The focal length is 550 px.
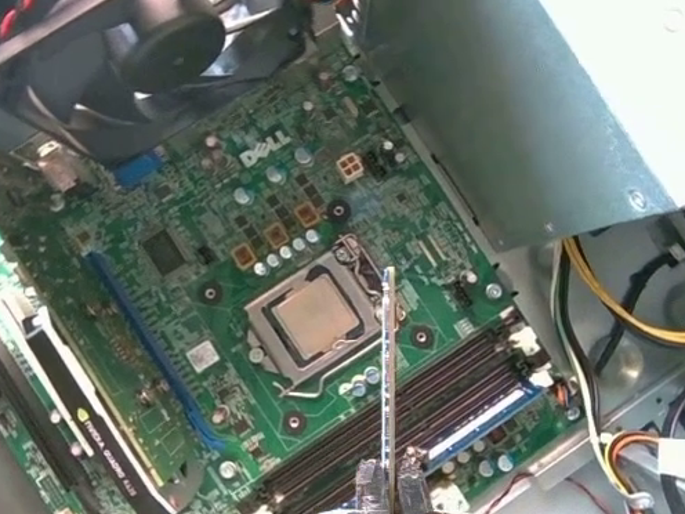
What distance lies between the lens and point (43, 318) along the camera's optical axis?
0.657 feet

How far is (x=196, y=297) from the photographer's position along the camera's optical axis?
0.270 metres

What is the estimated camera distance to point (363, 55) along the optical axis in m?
0.284

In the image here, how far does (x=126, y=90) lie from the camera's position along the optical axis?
0.190m

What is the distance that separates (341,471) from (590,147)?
0.608ft

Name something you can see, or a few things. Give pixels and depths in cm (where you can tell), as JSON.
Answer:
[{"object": "grey power supply", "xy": [579, 69], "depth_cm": 14.0}, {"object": "expansion card", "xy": [69, 408], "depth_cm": 19.6}, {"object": "ram", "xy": [388, 373]}, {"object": "processor socket", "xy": [310, 325], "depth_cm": 26.5}, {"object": "fan", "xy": [180, 14], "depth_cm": 16.4}]

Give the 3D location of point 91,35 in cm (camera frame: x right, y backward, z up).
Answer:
(-7.2, -15.9, 6.4)

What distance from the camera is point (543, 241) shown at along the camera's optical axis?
22.3cm

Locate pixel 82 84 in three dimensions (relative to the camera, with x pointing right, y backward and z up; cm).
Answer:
(-8.1, -17.3, 5.4)

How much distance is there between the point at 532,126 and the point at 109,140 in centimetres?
15.1

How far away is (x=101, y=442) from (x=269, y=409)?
0.089 meters

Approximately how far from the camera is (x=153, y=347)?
259 mm

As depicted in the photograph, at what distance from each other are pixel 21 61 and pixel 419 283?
0.193 m

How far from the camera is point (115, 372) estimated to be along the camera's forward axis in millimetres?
212

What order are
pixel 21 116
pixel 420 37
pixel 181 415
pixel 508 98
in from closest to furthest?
pixel 21 116 → pixel 508 98 → pixel 420 37 → pixel 181 415

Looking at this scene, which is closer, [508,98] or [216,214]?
[508,98]

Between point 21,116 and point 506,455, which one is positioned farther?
point 506,455

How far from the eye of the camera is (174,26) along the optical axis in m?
0.164
